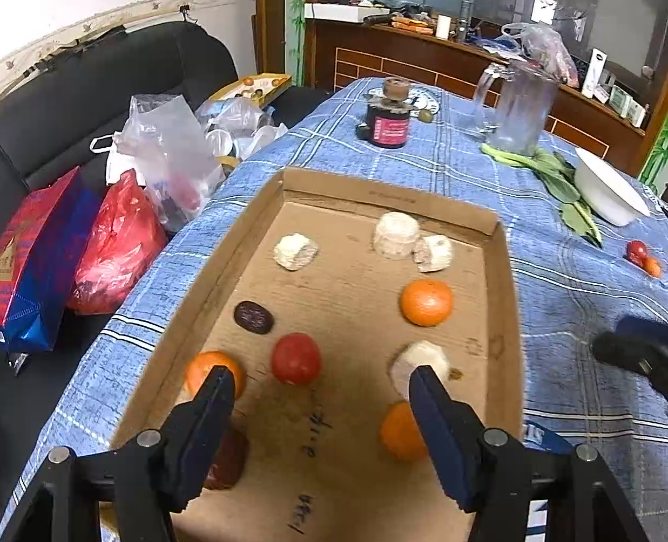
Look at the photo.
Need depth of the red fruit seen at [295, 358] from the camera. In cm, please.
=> 17.8 cm.
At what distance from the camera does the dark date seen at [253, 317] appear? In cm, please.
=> 20.6 cm.
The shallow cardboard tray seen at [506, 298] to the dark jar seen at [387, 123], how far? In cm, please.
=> 26.3 cm.
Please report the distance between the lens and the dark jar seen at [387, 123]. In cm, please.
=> 37.8 cm.
